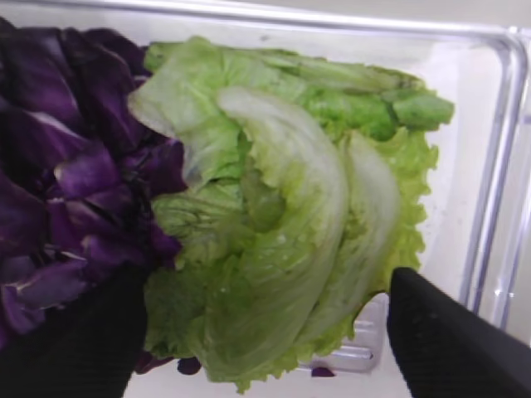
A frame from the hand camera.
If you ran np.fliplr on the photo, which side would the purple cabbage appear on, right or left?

Right

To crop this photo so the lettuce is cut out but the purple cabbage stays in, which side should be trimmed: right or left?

Right

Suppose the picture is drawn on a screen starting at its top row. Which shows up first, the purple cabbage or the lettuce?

The purple cabbage

